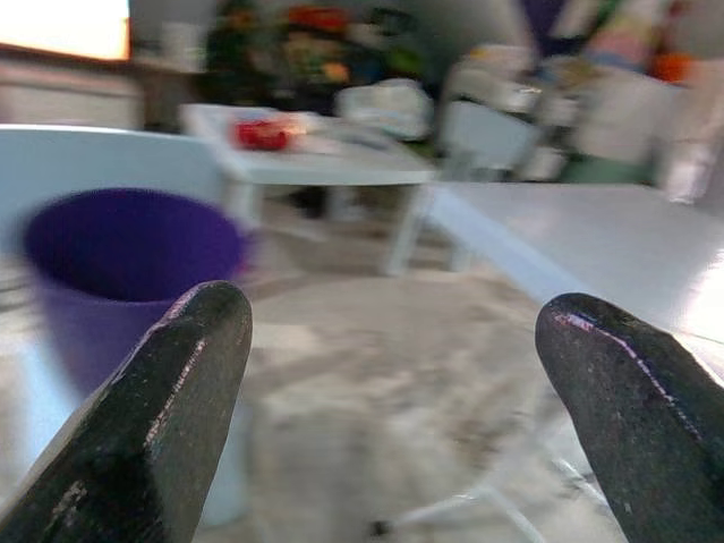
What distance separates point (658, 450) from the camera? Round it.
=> 6 cm.
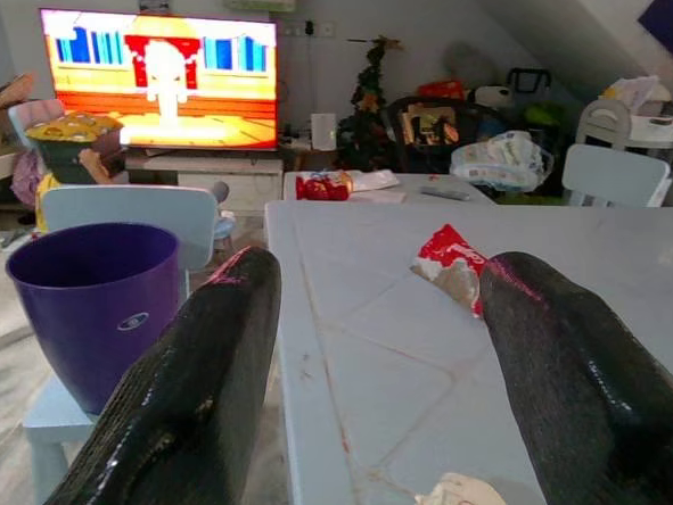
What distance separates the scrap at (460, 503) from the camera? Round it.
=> 22 cm.
